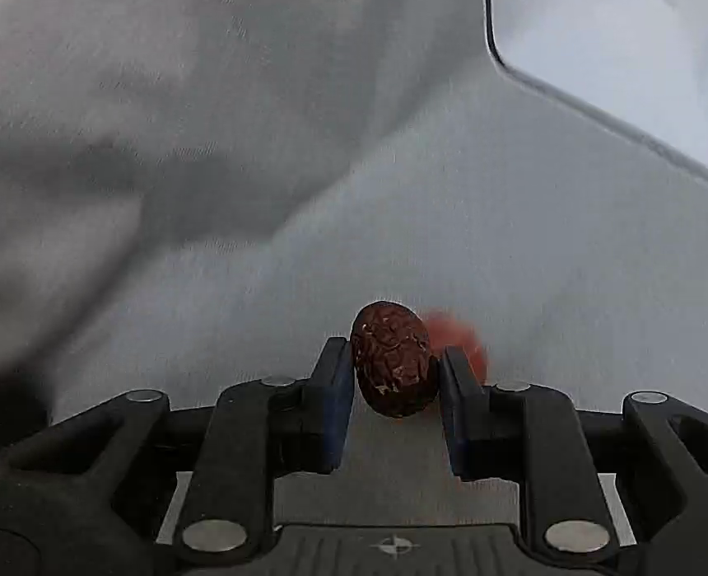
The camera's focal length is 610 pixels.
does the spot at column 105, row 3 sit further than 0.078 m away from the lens Yes.
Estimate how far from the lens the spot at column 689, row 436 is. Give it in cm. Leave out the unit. 7.9
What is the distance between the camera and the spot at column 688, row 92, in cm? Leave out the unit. 29.6
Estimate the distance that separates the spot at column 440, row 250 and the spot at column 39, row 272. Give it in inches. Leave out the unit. 6.2
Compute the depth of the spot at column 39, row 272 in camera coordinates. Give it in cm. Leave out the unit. 19.3
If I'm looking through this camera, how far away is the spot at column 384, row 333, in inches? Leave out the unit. 5.5
